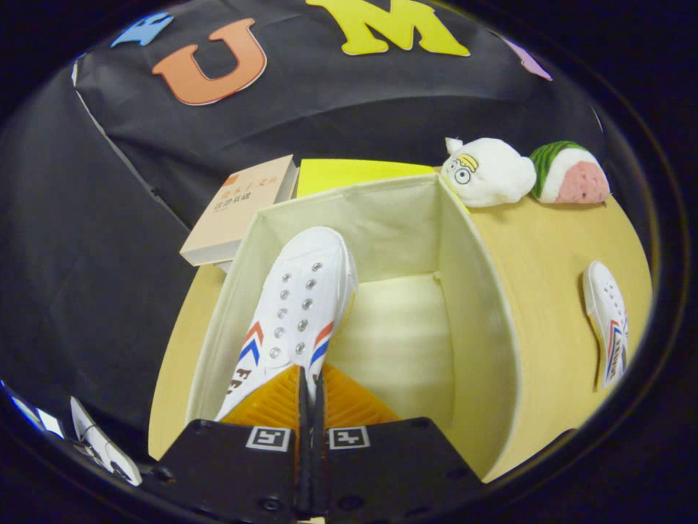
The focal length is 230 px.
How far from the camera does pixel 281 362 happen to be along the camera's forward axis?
12.5 centimetres

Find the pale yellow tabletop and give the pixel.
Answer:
(539, 292)

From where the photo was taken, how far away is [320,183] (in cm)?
35.1

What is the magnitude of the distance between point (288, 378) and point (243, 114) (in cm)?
61.2

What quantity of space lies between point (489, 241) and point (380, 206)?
0.774ft

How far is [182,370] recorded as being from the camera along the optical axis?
0.857 ft

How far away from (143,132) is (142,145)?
0.169 ft

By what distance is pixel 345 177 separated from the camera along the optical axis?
363 millimetres

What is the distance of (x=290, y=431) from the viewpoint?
6.1 cm

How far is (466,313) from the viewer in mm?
189

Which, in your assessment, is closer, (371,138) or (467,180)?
(467,180)

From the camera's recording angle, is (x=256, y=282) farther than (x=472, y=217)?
No

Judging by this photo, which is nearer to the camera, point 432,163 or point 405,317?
point 405,317

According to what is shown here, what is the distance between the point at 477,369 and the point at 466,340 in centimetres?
4.2

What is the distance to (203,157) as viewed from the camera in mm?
486

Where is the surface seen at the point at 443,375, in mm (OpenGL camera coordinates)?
(110, -138, -213)

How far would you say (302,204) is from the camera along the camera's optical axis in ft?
0.742

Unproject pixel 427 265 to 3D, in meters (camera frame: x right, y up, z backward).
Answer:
(0.102, -0.004, -0.292)
